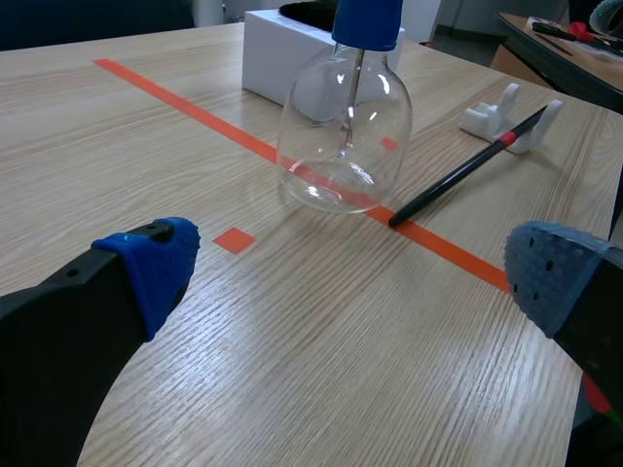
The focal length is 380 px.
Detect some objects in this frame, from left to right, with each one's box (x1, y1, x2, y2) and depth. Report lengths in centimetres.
white box: [242, 10, 404, 105]; 38.2 cm
clear glass flask: [277, 45, 412, 213]; 24.1 cm
white plastic holder: [459, 84, 563, 154]; 42.2 cm

